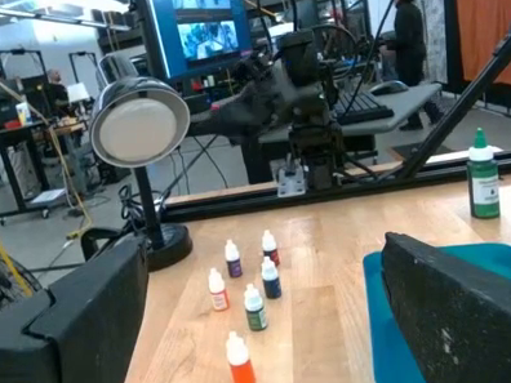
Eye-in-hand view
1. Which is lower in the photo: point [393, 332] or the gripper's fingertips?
point [393, 332]
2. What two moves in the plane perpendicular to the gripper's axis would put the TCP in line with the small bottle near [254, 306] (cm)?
right: 2.1 cm, then down: 21.7 cm
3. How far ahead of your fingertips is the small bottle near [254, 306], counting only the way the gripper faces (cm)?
around 25.7 cm
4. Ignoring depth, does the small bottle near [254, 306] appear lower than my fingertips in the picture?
yes
